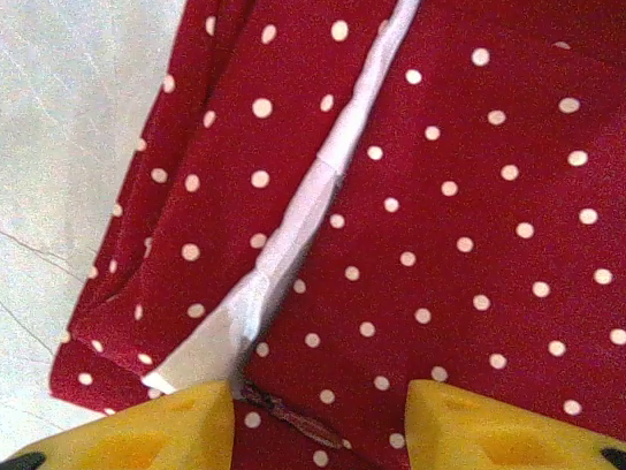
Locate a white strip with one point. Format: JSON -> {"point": [294, 221]}
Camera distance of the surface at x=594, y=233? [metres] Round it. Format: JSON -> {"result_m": 0.10}
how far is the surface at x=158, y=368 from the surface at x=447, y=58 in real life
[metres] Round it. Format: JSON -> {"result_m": 0.09}
